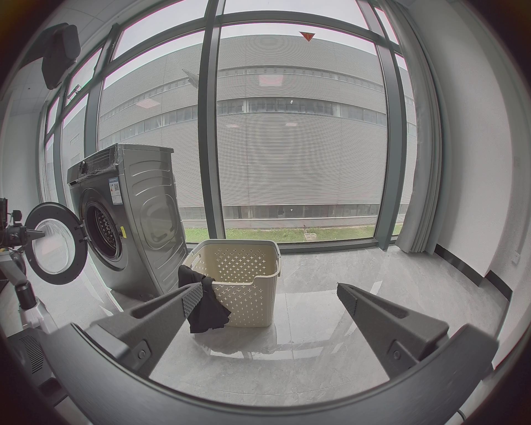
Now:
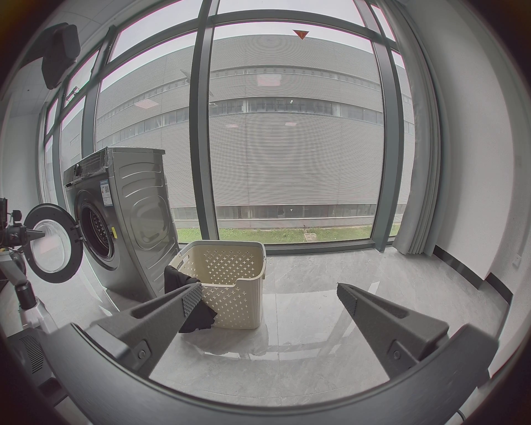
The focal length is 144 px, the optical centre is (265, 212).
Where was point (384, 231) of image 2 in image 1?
[387, 230]
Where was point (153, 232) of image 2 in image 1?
[161, 232]
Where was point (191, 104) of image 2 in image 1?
[200, 103]
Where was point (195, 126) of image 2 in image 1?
[203, 125]
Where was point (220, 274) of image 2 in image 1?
[231, 272]
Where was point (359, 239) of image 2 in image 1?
[361, 238]
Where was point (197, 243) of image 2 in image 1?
[208, 242]
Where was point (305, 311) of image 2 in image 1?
[315, 307]
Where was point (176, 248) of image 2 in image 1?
[184, 248]
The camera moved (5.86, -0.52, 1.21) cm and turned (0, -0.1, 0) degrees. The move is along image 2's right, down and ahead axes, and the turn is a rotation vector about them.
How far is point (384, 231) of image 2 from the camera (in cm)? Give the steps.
In image 1: (387, 230)
Lens distortion: too large to triangulate
Depth ~ 100.9 cm
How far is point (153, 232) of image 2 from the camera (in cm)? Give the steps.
In image 1: (161, 232)
Lens distortion: too large to triangulate
Depth ~ 64.4 cm
